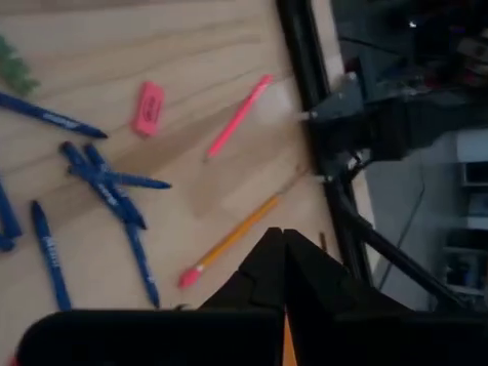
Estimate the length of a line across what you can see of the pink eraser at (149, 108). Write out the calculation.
True size ≈ 4.8 cm
Endpoints: (143, 133), (155, 84)
Apparent size = sqrt((155 - 143)^2 + (133 - 84)^2) = 50 px
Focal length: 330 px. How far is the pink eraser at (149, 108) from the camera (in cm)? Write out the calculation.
Distance from the camera = focal length * true size / apparent size = 330 * 4.8 / 50 = 31.7 cm
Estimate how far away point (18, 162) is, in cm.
22.4
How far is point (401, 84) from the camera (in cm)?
264.2
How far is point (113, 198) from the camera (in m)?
0.276
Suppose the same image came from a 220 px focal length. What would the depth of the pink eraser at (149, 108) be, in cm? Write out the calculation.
Distance from the camera = focal length * true size / apparent size = 220 * 4.8 / 50 = 21.1 cm
